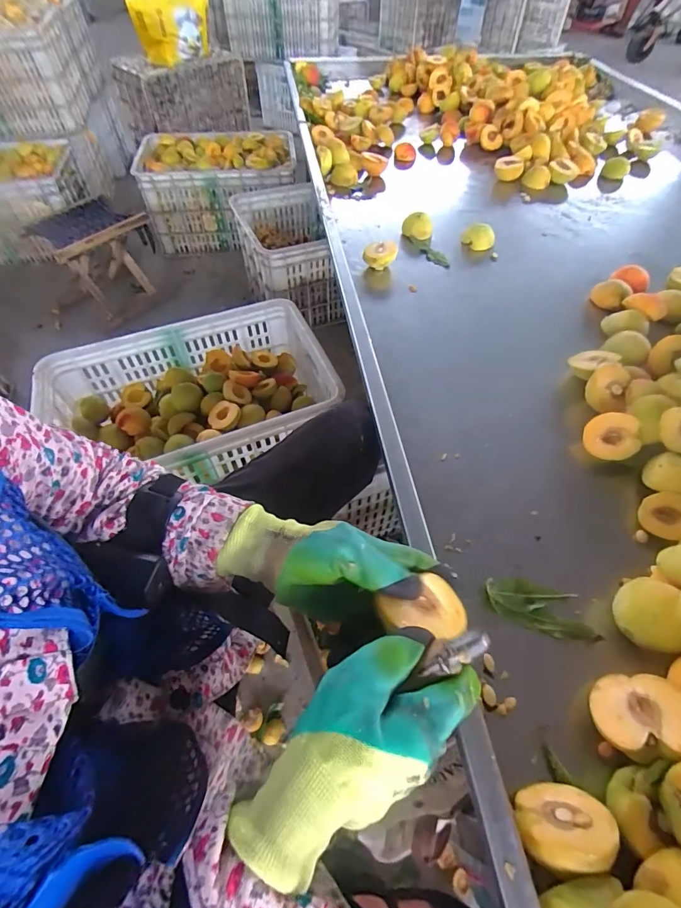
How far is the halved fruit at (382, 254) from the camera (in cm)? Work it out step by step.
Opposite edges: (362, 256), (397, 256)
Real size ≈ 6.4 cm
Size in pixels = 397 - 362 = 35 px
Focal length ≈ 410 px
Depth = focal length * real size / size in pixels = 410 * 6.4 / 35 = 75.0 cm
